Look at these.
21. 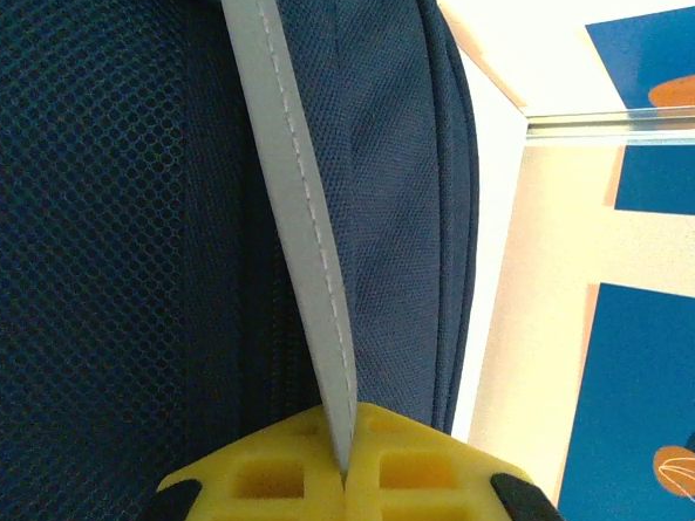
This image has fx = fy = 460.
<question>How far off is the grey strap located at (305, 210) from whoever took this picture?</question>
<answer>0.067 m.</answer>
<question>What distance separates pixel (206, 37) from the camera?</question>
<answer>0.087 m.</answer>
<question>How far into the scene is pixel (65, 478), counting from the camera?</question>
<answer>0.078 m.</answer>
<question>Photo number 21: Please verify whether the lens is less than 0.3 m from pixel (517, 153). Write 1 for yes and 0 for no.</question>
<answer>0</answer>
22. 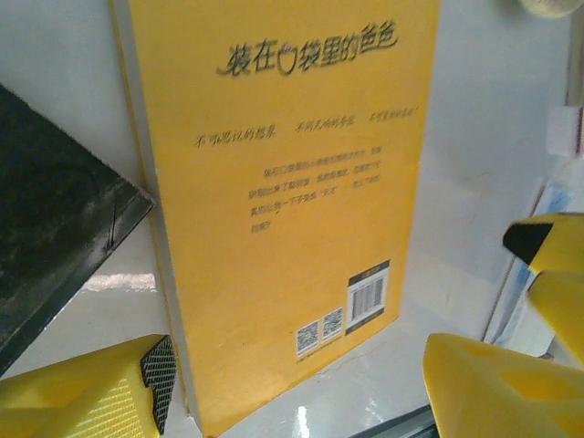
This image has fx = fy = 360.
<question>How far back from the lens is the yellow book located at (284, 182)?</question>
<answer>0.144 m.</answer>
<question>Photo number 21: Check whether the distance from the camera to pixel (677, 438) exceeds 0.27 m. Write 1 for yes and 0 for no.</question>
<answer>1</answer>
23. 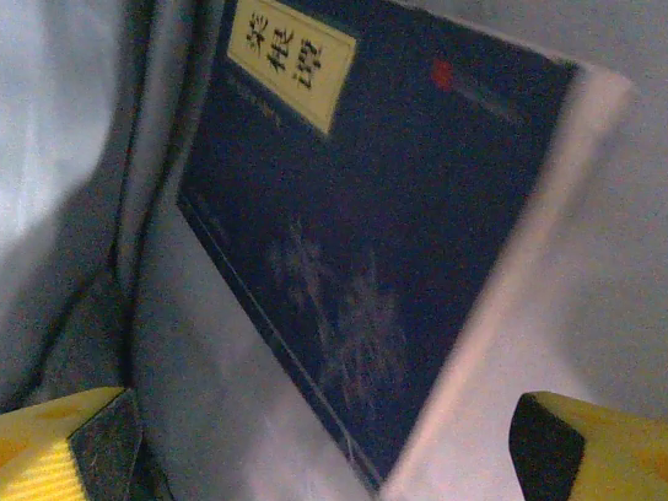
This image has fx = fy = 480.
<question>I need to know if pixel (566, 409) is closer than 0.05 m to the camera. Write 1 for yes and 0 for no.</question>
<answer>0</answer>
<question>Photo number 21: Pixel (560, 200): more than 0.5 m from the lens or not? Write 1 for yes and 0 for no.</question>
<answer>1</answer>
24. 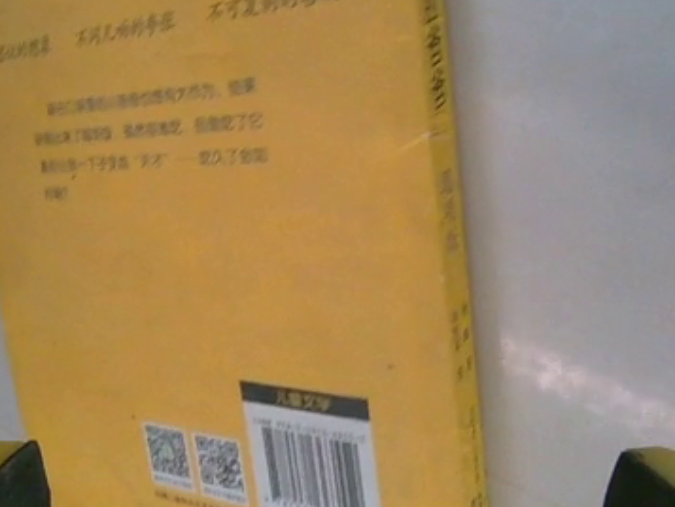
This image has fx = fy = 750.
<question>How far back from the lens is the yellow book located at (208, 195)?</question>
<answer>0.161 m.</answer>
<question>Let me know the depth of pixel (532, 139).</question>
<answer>0.135 m.</answer>
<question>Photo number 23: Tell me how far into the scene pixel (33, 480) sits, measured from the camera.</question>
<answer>0.062 m.</answer>
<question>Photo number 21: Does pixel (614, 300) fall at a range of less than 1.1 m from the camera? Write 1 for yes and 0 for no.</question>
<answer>1</answer>
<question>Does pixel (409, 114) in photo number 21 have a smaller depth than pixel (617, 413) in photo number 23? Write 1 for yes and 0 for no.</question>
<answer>0</answer>
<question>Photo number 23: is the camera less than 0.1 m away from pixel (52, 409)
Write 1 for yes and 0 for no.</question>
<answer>1</answer>
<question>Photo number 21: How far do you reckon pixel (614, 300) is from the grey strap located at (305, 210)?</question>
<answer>0.733 m.</answer>
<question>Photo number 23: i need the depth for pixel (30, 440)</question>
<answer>0.069 m.</answer>
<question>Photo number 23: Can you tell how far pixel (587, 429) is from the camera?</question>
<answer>0.076 m.</answer>
